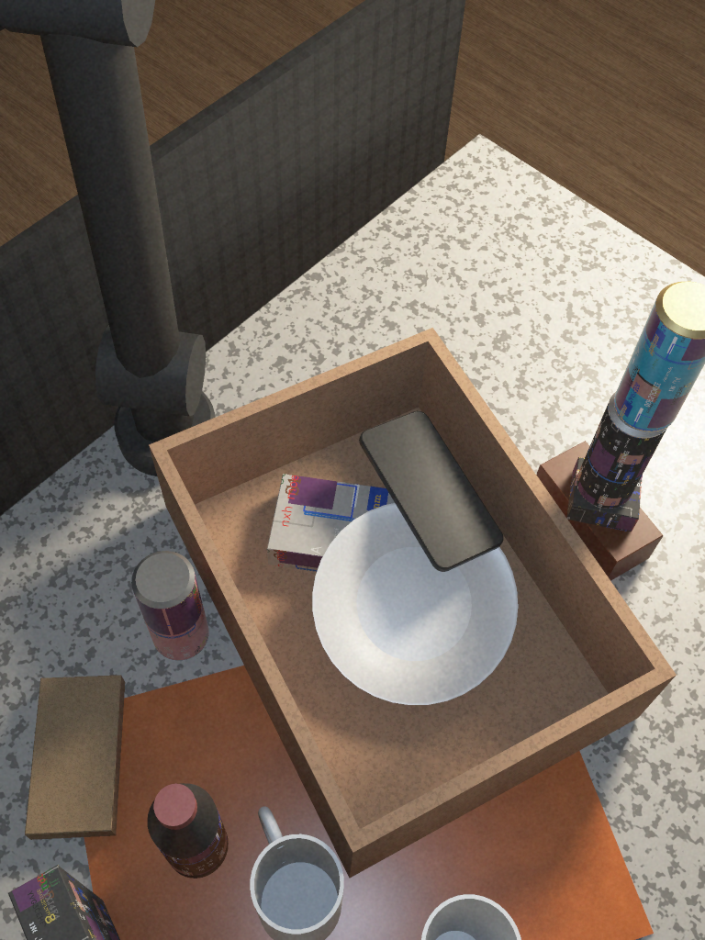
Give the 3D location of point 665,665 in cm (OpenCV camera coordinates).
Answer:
(25.7, 16.1, 85.7)

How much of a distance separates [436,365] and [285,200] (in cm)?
31.3

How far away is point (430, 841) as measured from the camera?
2.948 feet

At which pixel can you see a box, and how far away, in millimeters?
(76, 757), 904 millimeters

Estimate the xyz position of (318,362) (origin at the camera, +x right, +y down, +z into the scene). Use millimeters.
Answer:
(-37, -119, 1152)

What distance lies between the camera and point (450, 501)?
973mm

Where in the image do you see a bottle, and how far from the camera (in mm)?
[188,830], 770 mm

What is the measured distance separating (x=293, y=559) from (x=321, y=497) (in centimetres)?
6.8

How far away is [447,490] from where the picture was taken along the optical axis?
978 millimetres

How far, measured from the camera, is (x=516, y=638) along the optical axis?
990 millimetres

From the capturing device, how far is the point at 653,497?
42.41 inches

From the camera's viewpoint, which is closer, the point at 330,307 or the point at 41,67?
the point at 330,307

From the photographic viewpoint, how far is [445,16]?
1.21m

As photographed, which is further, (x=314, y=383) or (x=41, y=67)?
(x=41, y=67)

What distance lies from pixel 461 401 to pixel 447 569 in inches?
6.66

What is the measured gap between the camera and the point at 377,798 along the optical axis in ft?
2.99

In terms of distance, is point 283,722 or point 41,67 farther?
point 41,67

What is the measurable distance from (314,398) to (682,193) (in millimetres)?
1650

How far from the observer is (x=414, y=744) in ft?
3.07
